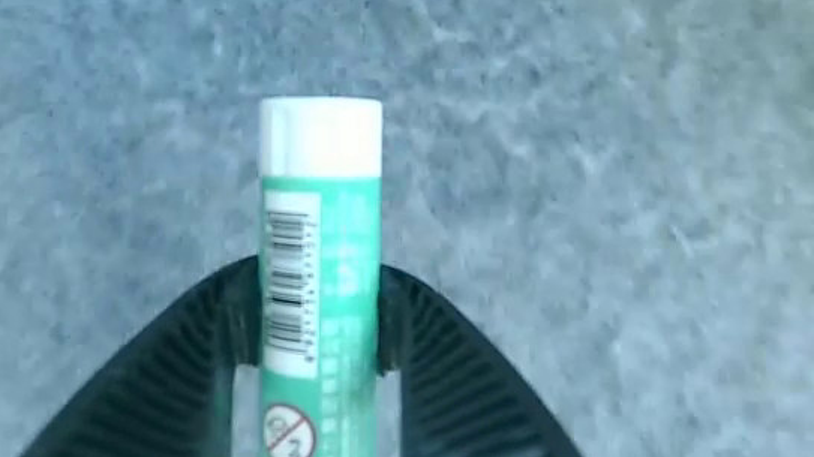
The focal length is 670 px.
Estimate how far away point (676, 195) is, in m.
0.17
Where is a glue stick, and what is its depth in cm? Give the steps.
Position in the image: (318, 241)
Edges: (262, 304), (376, 305)
Span in pixels = √((376 - 262)² + (305 - 304)²) = 114 px
Physical span ≈ 2.0 cm
Depth = focal length · physical span / span in pixels = 670 · 2.0 / 114 = 11.8 cm
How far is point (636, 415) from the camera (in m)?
0.19
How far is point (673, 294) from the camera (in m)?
0.18
